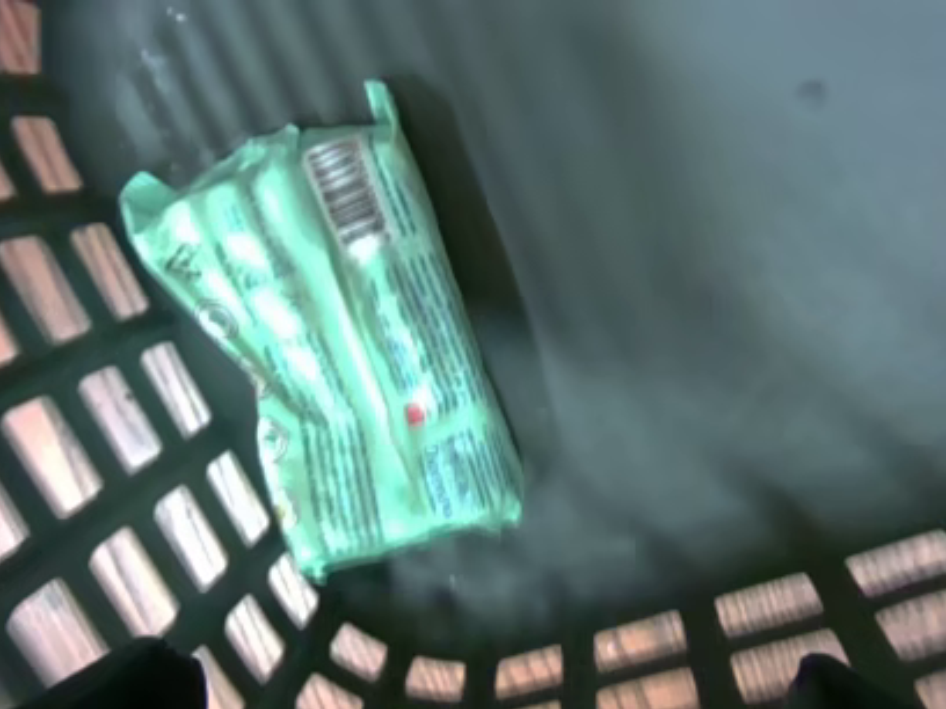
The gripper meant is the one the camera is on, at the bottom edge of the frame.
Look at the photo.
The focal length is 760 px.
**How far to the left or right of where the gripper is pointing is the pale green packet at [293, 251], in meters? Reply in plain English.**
Taken left-right from the claw, the pale green packet at [293, 251] is located 0.049 meters to the left.

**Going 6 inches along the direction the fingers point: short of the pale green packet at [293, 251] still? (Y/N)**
N.

